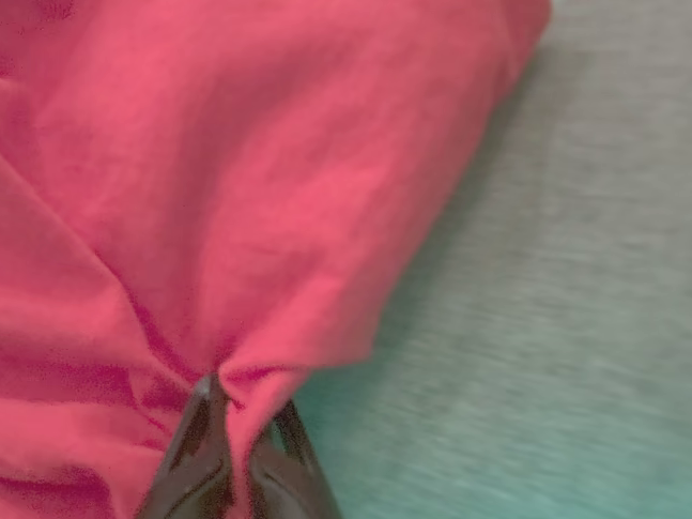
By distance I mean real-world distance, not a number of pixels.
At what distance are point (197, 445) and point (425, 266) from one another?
59 mm

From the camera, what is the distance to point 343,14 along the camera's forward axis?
9.9 cm

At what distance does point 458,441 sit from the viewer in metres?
0.093

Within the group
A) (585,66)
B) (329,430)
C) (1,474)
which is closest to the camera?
(1,474)

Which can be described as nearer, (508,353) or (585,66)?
(508,353)

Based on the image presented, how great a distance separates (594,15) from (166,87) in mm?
103

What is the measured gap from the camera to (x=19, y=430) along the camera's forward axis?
3.06 inches

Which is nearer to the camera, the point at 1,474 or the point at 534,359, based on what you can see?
the point at 1,474

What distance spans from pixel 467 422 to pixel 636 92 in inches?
3.13

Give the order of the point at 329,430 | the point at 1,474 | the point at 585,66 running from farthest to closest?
the point at 585,66 > the point at 329,430 > the point at 1,474

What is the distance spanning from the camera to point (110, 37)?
105 mm

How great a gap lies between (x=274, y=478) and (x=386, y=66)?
6.9 cm

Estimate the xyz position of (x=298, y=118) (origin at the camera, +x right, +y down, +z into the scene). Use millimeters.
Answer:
(-8, -24, 95)

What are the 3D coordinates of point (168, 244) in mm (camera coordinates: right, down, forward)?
(-32, -3, 93)

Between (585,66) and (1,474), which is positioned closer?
(1,474)

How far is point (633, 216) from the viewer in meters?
0.111

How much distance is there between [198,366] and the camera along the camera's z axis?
0.093 metres

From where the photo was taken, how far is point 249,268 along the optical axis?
9.1 cm

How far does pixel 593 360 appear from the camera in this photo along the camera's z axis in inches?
3.81

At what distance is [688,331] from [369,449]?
0.055 metres

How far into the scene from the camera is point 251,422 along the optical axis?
0.078m

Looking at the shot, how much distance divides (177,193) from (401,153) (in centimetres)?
3.9

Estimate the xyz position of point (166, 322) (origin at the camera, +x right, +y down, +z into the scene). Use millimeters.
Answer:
(-33, 11, 94)
